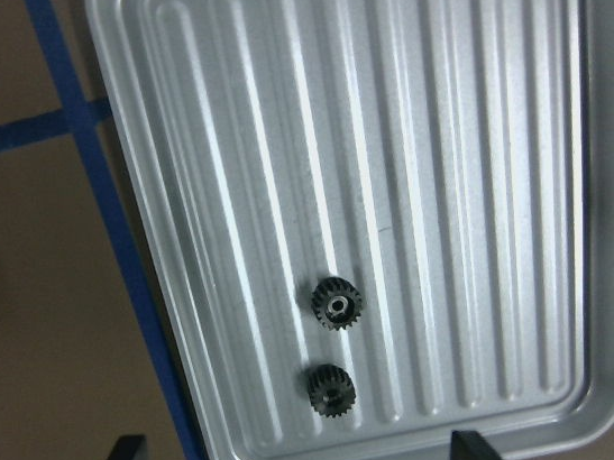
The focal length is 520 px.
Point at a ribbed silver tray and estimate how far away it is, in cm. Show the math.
Position in the image: (383, 140)
Opposite edges: (152, 249), (584, 217)
Apparent size = sqrt((584 - 152)^2 + (249 - 217)^2) = 433 px
Physical size ≈ 19.1 cm
Depth = focal length * physical size / apparent size = 520 * 19.1 / 433 = 22.9 cm
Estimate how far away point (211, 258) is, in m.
0.23
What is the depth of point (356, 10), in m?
0.20
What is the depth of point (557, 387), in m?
0.26
